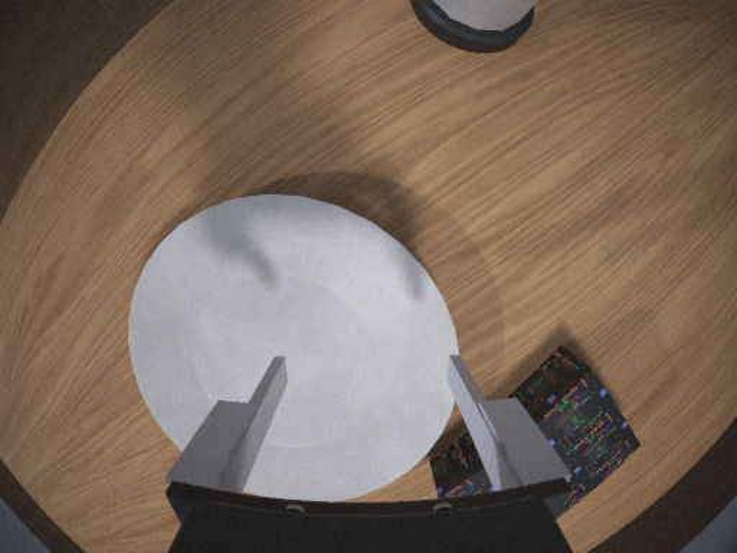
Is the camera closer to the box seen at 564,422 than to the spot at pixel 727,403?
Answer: Yes
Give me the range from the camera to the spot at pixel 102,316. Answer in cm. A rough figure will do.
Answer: 23 cm
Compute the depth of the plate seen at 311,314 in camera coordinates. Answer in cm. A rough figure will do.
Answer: 23 cm
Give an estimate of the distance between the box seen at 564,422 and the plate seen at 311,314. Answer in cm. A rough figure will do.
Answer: 20 cm
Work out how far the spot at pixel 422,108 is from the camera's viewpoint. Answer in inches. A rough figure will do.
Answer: 8 in
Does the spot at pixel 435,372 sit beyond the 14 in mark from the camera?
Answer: No
